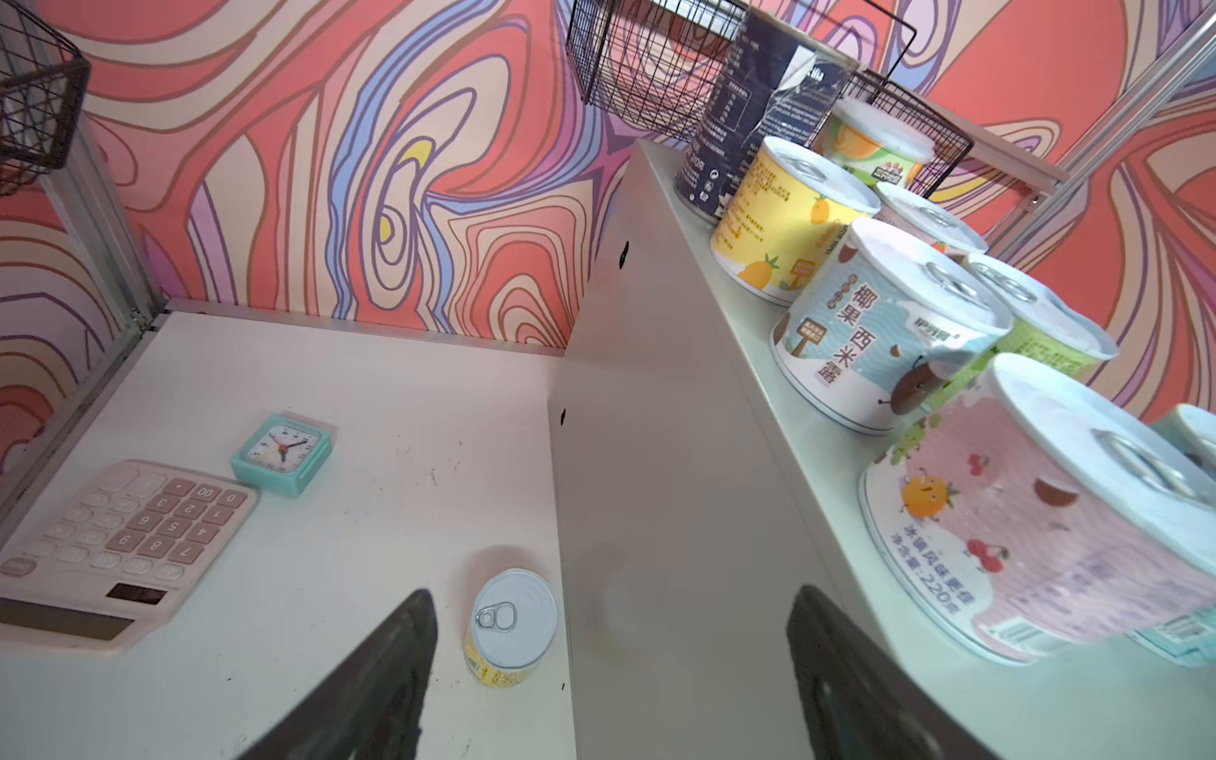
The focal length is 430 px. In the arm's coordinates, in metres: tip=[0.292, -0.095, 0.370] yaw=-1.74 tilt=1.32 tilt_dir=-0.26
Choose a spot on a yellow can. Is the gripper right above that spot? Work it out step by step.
Yellow can: pixel (513, 624)
Where the gripper would land: below the picture
Offset right in the picture ~ 0.023 m
Offset up in the picture ~ 0.099 m
Picture right, in the arm's axes = (cos(yaw), sin(yaw)) = (cos(-1.74), sin(-1.74)) = (-0.168, -0.986)
Picture up, in the arm's axes = (-sin(yaw), cos(yaw)) = (0.986, -0.168)
Move = offset right * picture right + offset up * picture up = 0.023 * (-0.168, -0.986) + 0.099 * (0.986, -0.168) = (0.094, -0.039) m
Target = tip + move = (0.292, -0.095) + (0.094, -0.039) = (0.386, -0.134) m
Length of the move = sqrt(0.094**2 + (-0.039)**2) = 0.102 m
Lined up (within 0.02 m)? 0.102 >= 0.02, so no
